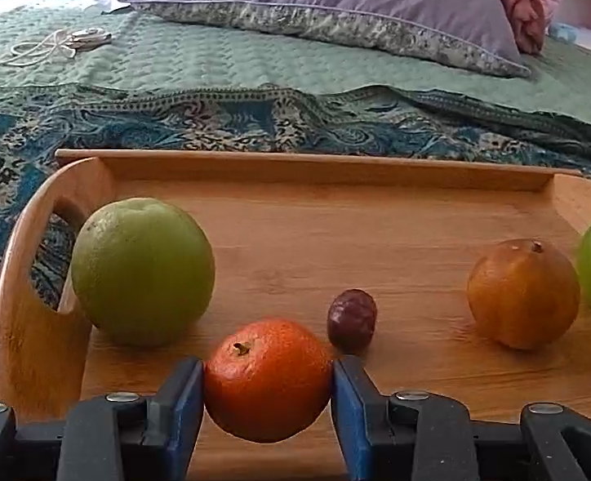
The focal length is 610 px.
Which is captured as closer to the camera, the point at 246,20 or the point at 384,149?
the point at 384,149

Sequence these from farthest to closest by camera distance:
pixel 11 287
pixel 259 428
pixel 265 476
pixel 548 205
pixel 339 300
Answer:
pixel 548 205, pixel 339 300, pixel 11 287, pixel 265 476, pixel 259 428

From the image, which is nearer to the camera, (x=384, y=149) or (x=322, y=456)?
(x=322, y=456)

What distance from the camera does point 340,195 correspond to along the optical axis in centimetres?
38.7

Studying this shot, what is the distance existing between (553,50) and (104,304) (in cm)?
122.7

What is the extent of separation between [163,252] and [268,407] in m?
0.102

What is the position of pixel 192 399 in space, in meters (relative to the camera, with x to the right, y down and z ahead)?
(-0.021, 0.033, 0.122)

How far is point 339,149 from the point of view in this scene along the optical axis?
1.598 feet

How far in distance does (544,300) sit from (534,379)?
0.116ft

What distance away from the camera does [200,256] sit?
236 mm

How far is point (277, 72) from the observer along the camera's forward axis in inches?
28.54

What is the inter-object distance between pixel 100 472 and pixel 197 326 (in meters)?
0.182

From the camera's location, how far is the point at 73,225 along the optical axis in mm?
303

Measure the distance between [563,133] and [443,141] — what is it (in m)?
0.148

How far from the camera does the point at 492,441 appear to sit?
0.312 ft

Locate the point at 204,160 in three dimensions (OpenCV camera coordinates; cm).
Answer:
(-5.7, -5.0, 38.0)

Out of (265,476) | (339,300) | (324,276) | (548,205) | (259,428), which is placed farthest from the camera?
(548,205)

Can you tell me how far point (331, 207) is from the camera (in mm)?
370

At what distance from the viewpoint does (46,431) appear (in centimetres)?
9.5

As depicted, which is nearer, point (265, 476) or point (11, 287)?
point (265, 476)

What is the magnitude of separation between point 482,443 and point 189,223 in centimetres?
16.5

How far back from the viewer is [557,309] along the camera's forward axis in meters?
0.244

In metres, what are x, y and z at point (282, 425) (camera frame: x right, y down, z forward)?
(-0.003, 0.044, 0.139)
